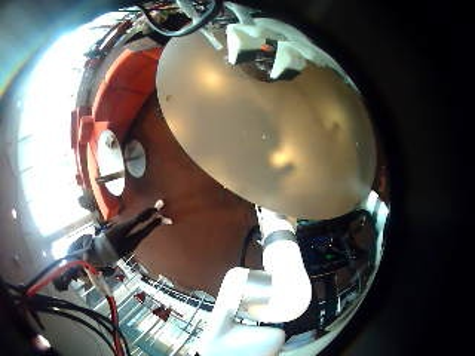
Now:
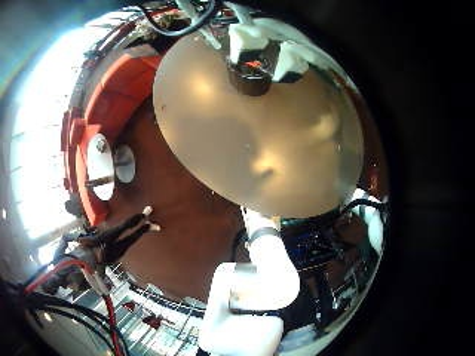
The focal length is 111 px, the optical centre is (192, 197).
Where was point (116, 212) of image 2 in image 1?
[129, 206]
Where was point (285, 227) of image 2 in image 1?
[300, 228]
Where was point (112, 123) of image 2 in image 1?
[120, 120]
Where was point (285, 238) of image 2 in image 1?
[301, 240]
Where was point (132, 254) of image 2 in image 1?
[145, 246]
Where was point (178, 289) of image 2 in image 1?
[189, 282]
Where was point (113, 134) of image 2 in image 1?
[122, 130]
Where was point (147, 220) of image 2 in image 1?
[159, 214]
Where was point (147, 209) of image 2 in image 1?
[159, 203]
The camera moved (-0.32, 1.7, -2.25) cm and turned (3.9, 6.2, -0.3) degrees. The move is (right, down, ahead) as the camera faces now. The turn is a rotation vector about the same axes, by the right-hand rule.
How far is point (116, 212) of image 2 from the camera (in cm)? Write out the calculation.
Match in image 1: (129, 206)
Lens distortion: too large to triangulate
Depth by eye ≈ 208.0 cm
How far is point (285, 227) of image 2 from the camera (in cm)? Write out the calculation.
Match in image 1: (300, 228)
Lens distortion: too large to triangulate
Depth by eye ≈ 34.3 cm
